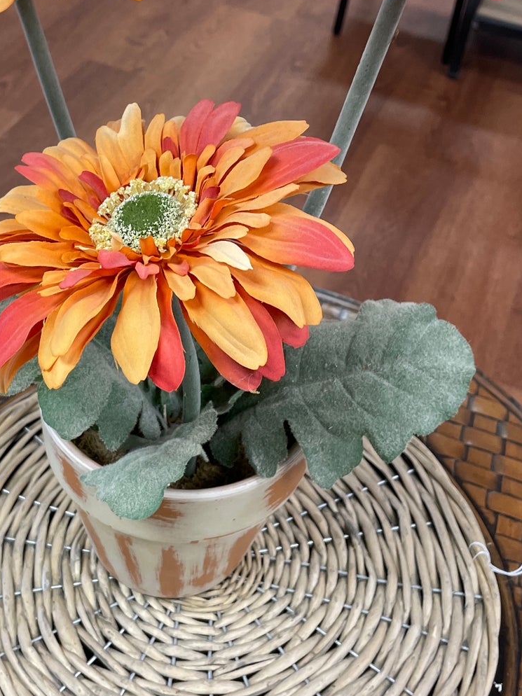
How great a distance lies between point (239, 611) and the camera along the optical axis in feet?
2.33

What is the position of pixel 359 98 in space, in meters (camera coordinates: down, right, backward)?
(-0.12, 0.05, -0.48)

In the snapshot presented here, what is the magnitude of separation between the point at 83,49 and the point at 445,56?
0.80 metres

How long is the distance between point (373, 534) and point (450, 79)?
1621 millimetres

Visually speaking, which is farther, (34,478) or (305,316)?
(34,478)

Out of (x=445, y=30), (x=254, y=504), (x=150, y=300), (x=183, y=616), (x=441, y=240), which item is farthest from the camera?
(x=445, y=30)

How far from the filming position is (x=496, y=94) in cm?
215

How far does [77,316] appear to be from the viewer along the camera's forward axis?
398 mm

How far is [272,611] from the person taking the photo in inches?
28.1

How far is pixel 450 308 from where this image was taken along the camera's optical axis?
1691 mm

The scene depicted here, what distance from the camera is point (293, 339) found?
42cm

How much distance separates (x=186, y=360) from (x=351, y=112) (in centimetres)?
15

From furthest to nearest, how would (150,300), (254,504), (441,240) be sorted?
(441,240), (254,504), (150,300)

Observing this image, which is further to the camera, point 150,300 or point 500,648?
point 500,648

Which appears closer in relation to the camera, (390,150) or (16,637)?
(16,637)

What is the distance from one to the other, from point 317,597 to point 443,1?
79.6 inches

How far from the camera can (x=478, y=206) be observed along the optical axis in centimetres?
189

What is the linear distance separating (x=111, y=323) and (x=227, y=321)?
0.18m

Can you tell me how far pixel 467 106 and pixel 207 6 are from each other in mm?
657

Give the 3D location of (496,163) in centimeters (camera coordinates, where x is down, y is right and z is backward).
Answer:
(-37, 46, -198)

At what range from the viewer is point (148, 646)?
2.24 feet

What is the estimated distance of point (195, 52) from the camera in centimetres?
215

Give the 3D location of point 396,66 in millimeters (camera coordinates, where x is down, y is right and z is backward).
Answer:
(-620, 299, -2185)
